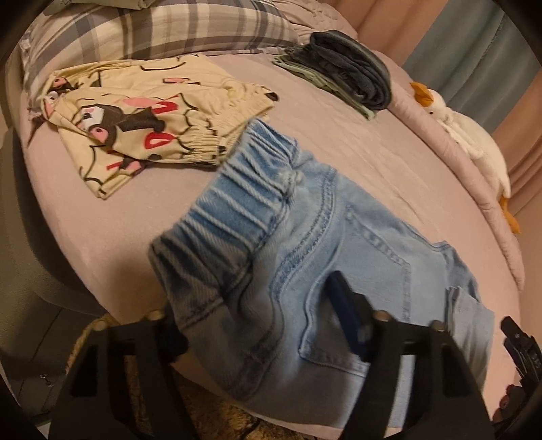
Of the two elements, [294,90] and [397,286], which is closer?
[397,286]

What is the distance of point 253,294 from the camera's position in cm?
8.4

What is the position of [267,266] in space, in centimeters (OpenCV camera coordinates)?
(-0.2, 1.9, 8.8)

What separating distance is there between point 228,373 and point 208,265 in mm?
51

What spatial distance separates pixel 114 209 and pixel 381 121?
1.647 feet

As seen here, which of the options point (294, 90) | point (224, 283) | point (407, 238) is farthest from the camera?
point (294, 90)

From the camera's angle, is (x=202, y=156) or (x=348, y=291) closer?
(x=348, y=291)

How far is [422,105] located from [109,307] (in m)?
0.979

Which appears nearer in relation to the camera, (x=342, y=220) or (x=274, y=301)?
(x=274, y=301)

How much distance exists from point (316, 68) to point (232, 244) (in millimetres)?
417

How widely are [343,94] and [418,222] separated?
28.4cm

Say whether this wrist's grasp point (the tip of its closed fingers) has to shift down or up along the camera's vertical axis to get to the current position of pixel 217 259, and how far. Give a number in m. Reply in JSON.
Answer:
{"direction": "up", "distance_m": 0.020}

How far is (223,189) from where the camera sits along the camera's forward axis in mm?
83

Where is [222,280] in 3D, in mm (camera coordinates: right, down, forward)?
(-20, 24, 80)

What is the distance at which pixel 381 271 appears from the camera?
5.37 inches

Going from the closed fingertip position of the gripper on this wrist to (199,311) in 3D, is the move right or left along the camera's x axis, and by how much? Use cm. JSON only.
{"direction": "left", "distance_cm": 2.9}

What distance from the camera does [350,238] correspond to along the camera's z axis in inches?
5.25

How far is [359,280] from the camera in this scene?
0.415 ft

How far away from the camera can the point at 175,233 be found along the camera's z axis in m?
0.078

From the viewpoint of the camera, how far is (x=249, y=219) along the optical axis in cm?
8.4

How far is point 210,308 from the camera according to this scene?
7.6cm

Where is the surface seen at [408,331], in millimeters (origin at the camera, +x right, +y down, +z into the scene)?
(55, 44, 62)

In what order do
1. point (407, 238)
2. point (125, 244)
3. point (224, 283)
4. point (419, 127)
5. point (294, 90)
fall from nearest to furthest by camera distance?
point (224, 283)
point (125, 244)
point (407, 238)
point (294, 90)
point (419, 127)

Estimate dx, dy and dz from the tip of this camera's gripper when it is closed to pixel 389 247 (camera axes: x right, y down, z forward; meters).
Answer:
(0.096, -0.013, 0.018)

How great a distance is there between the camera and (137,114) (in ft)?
0.364

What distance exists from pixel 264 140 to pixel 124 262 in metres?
0.105

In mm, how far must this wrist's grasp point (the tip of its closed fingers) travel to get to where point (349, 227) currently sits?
61
